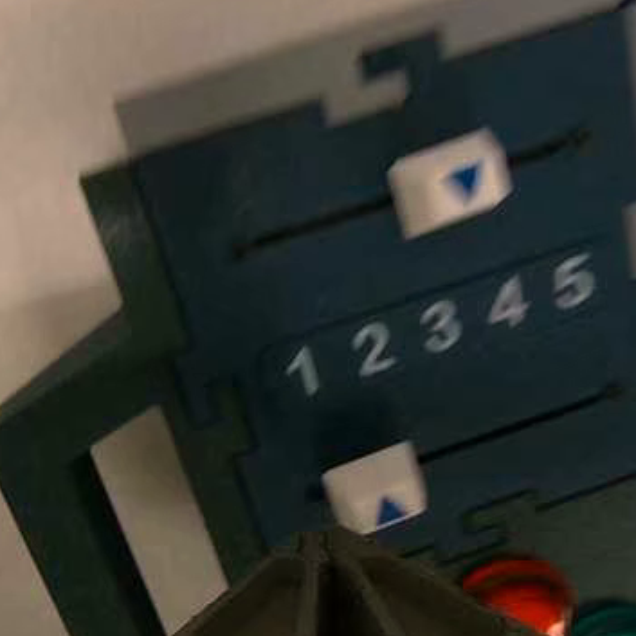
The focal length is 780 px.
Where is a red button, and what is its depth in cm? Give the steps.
Location: (516, 586)
Edge pixels: (480, 565), (570, 611)
Apparent size = sqrt((570 - 480)^2 + (611 - 565)^2) = 101 px
Real size ≈ 2.5 cm
Depth = focal length * real size / apparent size = 780 * 2.5 / 101 = 19.3 cm
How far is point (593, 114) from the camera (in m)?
0.15
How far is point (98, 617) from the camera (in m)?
0.17
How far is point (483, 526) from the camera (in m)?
0.18
